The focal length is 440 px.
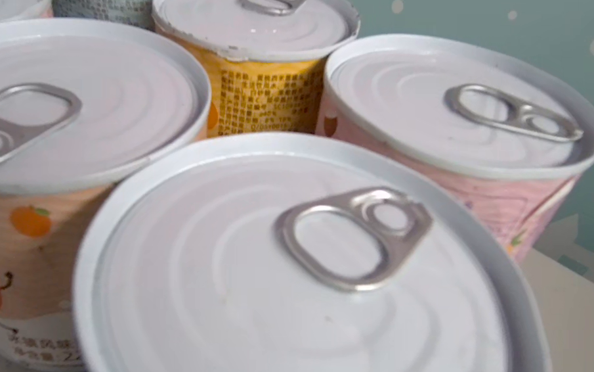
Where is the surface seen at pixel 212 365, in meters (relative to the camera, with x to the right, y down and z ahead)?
(-0.012, 0.023, 0.058)

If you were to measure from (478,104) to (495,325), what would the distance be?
0.08 meters

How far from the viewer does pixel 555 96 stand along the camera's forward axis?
0.476 feet

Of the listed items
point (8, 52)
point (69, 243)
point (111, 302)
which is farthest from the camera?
point (8, 52)

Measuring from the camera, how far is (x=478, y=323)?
0.07 m

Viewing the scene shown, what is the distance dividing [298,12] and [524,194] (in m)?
0.10

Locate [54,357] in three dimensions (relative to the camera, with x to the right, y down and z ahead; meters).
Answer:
(-0.064, 0.042, 0.105)

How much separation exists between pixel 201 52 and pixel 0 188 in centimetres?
7.8

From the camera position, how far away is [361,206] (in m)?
0.09

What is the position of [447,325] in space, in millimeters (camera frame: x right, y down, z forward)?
(23, 21, 72)

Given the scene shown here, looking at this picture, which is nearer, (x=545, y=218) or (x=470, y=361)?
(x=470, y=361)

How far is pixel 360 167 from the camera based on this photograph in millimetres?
101

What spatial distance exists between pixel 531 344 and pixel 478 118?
68mm

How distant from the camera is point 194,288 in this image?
0.07 metres

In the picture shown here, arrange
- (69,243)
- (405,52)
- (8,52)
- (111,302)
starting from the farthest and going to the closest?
(405,52) > (8,52) > (69,243) > (111,302)

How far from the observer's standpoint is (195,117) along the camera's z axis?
4.16 inches

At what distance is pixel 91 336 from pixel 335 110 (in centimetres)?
8.5

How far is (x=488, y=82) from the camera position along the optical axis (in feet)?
0.48

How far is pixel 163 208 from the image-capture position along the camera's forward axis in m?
0.08

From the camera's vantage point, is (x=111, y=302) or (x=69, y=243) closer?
(x=111, y=302)

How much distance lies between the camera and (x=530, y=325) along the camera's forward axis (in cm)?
7.4

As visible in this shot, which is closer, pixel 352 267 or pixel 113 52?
pixel 352 267

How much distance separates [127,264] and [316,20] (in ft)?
0.42
